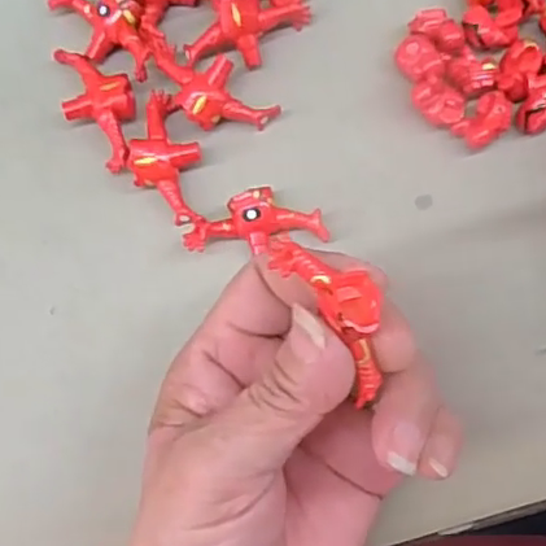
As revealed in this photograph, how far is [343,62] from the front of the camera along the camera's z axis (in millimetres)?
282

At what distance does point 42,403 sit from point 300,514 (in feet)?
0.347

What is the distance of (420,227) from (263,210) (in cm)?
5.8

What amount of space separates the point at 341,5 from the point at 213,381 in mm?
159

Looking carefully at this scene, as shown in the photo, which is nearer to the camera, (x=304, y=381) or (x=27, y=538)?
(x=304, y=381)

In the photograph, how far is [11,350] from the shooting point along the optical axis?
0.268m

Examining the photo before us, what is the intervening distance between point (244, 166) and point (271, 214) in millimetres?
25

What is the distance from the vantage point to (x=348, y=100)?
0.911 ft

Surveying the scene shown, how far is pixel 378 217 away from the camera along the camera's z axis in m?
0.270

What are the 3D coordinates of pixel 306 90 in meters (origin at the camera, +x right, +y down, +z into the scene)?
(0.013, -0.069, 0.281)

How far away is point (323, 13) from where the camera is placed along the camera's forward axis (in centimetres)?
28.7

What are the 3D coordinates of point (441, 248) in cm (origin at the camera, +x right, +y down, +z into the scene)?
(6.2, -0.9, 26.8)

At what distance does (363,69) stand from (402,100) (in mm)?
19

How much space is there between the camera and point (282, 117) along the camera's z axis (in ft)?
0.919

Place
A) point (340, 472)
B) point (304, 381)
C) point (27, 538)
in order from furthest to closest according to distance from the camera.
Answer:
1. point (27, 538)
2. point (340, 472)
3. point (304, 381)

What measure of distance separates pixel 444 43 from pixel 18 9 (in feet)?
0.532

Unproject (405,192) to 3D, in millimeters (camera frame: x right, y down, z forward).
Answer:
(49, -29, 271)

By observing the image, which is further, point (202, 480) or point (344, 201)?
point (344, 201)

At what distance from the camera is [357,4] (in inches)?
11.28

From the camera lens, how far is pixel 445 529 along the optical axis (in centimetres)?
25.7

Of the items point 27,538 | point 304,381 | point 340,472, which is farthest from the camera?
point 27,538

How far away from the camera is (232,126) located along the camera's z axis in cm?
28.1

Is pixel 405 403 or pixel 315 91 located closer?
pixel 405 403
